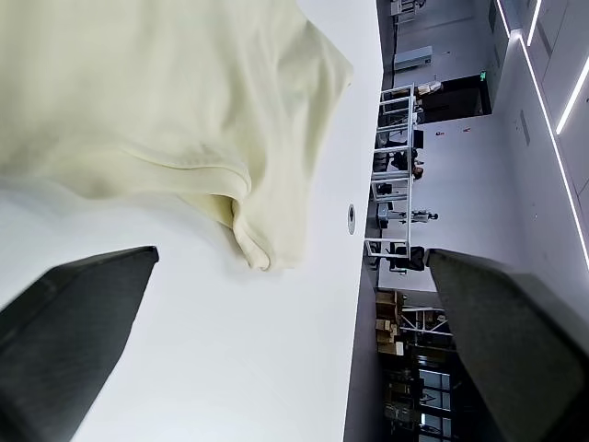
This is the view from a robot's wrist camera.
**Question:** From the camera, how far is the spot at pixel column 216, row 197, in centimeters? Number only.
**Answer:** 16.7

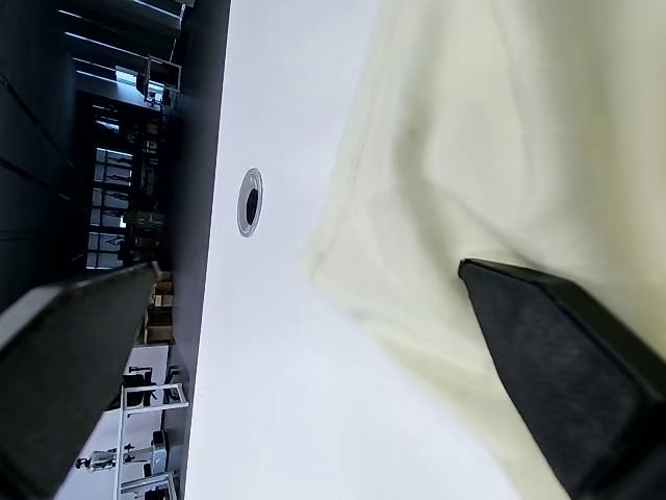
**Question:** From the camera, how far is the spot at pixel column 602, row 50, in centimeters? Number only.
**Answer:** 6.9

